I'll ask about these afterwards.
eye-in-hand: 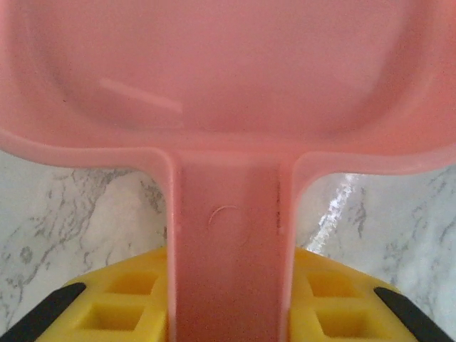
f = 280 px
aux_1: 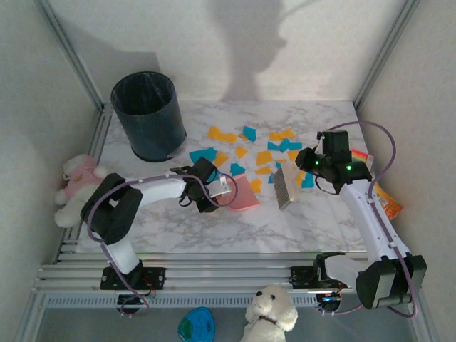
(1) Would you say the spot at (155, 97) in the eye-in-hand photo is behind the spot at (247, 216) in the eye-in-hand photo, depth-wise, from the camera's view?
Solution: yes
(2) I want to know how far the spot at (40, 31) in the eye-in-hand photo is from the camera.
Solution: 0.083 m
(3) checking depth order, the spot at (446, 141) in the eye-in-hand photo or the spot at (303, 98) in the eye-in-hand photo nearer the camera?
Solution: the spot at (446, 141) in the eye-in-hand photo
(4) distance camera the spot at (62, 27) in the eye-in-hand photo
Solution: 0.084 m
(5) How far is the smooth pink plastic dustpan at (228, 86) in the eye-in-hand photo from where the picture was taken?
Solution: 0.090 m
